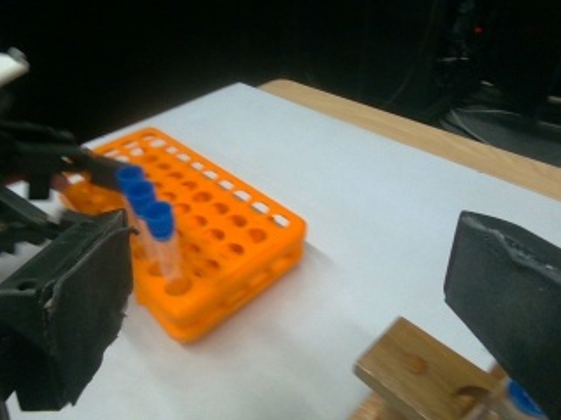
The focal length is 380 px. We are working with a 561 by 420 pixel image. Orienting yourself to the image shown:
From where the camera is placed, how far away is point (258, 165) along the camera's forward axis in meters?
0.440

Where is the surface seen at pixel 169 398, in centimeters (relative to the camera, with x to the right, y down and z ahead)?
(-7.1, 11.9, 23.5)

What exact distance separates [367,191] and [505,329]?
32.3 centimetres

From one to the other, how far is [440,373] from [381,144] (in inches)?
13.55

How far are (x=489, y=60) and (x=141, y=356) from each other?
84.99 inches

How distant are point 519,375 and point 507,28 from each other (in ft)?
7.013

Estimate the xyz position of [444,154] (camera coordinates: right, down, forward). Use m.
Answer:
(0.199, -0.068, 0.481)

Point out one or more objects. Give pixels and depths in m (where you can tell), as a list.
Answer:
- blue-capped tube (523, 398)
- wooden rack (409, 356): 0.166 m
- orange rack (230, 224): 0.291 m

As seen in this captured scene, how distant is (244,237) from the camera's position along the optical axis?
280 mm

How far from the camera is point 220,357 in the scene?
256 mm

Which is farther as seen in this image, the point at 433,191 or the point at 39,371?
the point at 433,191

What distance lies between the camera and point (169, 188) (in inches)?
12.90

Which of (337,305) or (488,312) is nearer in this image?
(488,312)

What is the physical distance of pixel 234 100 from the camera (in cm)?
58.3

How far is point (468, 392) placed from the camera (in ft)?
0.503

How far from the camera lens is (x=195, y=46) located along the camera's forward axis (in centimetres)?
128.4

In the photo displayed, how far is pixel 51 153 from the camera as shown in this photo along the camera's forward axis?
0.256m

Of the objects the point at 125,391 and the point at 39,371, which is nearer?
the point at 39,371
